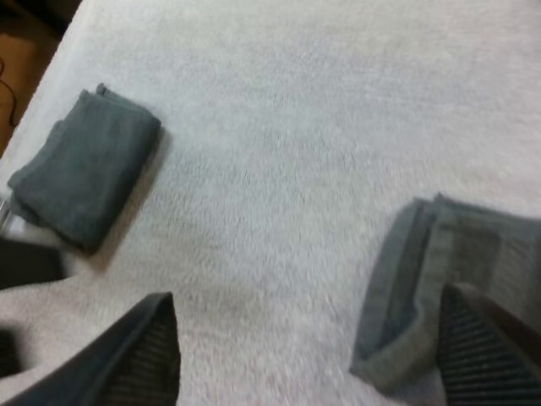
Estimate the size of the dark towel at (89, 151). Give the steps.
Real size ~ 15.1 cm
Endpoints: (47, 226), (120, 97)
Apparent size = sqrt((120 - 47)**2 + (226 - 97)**2) = 148 px
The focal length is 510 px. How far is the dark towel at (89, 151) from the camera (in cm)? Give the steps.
Depth = focal length * real size / apparent size = 510 * 15.1 / 148 = 52.0 cm
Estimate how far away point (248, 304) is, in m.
0.414
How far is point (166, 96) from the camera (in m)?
0.523
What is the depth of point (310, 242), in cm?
40.4
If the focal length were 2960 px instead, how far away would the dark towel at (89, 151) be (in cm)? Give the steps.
Depth = focal length * real size / apparent size = 2960 * 15.1 / 148 = 302.0 cm
